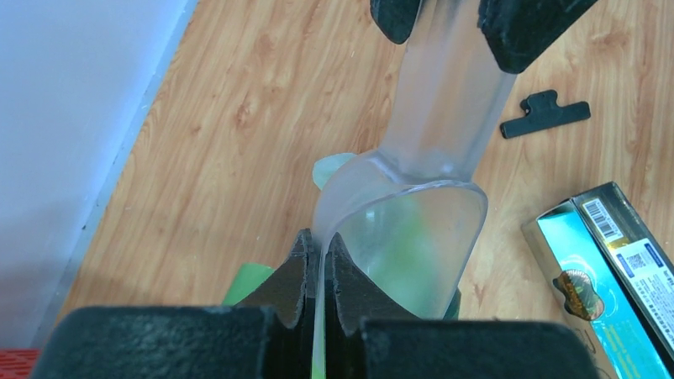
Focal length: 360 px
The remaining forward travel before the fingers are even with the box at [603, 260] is 3.5 inches.
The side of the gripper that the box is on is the right.
